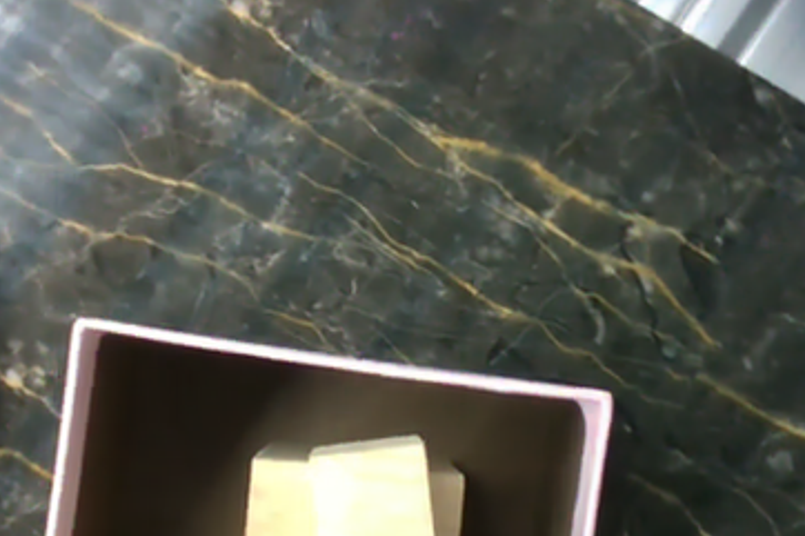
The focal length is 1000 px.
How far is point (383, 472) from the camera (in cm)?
25.2
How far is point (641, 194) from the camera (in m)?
0.34
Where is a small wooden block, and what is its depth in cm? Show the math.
Pixel: (370, 474)
Edge pixels: (316, 511), (431, 498)
Span in pixels = √((431 − 316)² + (511 − 498)²) = 116 px
Real span ≈ 2.9 cm
Distance = focal length × real span / span in pixels = 1000 × 2.9 / 116 = 25.0 cm
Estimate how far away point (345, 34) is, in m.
0.34
